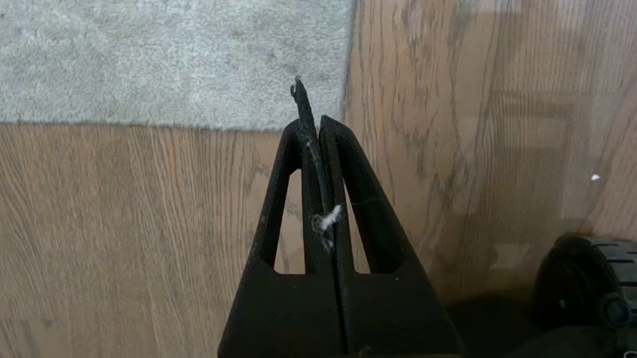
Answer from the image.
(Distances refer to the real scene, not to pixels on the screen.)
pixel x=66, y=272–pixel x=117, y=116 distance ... 9 in.
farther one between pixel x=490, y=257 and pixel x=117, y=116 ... Pixel x=490, y=257.
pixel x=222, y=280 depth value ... 23 in.
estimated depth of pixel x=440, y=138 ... 20 in.
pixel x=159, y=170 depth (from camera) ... 20 in.
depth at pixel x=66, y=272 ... 22 in.
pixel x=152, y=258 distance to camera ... 22 in.
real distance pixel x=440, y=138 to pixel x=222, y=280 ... 12 in.
